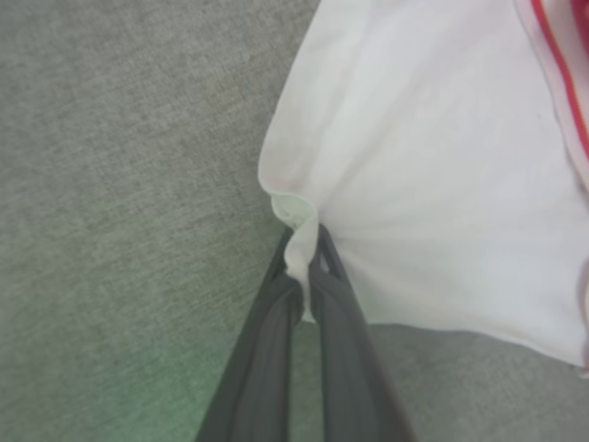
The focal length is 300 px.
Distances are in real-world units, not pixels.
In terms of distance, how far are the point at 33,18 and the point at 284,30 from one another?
7.4 cm

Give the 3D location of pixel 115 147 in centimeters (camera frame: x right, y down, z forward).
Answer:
(-5.1, -2.1, 8.8)

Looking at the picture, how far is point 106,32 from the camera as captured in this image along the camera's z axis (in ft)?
0.287

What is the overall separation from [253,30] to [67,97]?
5.7cm

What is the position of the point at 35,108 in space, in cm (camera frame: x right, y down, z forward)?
(-7.5, -3.3, 8.9)

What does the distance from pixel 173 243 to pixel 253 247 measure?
2.2 cm

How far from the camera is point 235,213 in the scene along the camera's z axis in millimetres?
88

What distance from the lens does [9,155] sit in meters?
0.089

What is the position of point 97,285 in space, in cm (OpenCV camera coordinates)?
(-5.6, 1.8, 9.0)

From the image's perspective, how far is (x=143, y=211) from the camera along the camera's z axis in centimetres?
8.8

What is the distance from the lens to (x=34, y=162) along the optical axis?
3.50 inches

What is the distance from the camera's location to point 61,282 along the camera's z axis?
3.54 inches

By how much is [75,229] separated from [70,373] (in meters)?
0.042

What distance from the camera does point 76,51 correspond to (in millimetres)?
88

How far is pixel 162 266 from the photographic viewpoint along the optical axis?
8.9 centimetres

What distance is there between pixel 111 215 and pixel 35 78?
46 mm

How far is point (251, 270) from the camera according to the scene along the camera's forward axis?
9.0cm
